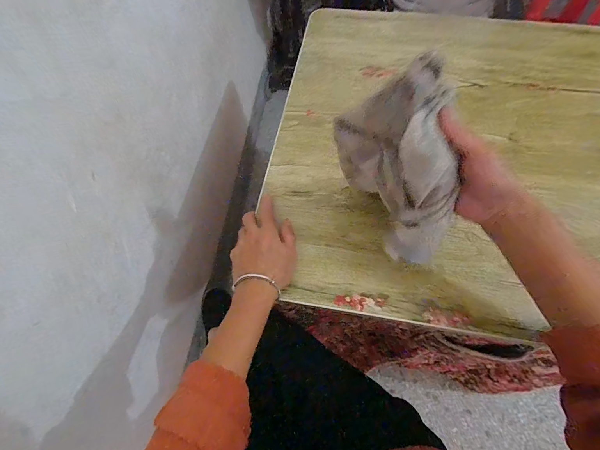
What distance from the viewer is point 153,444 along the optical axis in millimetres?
257

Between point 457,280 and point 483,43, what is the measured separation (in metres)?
0.580

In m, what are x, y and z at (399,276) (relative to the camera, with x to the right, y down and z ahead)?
(0.133, 0.069, 0.390)

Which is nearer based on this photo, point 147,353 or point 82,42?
point 82,42

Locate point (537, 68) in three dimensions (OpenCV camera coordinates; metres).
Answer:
(0.493, -0.326, 0.605)

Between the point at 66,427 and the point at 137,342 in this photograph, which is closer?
the point at 66,427

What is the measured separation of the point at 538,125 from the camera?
1.682 ft

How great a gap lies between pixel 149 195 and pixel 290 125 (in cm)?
30.7

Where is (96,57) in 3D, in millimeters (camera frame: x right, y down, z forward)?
(-284, -234, 407)

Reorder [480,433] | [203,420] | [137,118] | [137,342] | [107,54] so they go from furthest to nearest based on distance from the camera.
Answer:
[480,433] > [137,342] > [137,118] > [107,54] > [203,420]

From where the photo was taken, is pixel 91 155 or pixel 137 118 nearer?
pixel 91 155

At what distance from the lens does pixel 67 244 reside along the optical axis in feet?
1.313

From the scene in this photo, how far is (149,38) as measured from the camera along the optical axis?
0.522 metres

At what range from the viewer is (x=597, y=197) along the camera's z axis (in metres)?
0.442

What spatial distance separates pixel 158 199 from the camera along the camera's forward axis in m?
0.606

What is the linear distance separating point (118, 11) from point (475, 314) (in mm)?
670

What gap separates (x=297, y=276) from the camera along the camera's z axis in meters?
0.395

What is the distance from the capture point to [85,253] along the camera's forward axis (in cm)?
43.1

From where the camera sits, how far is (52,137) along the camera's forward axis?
353mm

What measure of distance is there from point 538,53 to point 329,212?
1.993 feet

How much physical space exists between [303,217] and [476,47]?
0.576 m

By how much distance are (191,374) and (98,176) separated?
331 millimetres

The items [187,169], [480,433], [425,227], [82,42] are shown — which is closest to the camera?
[425,227]
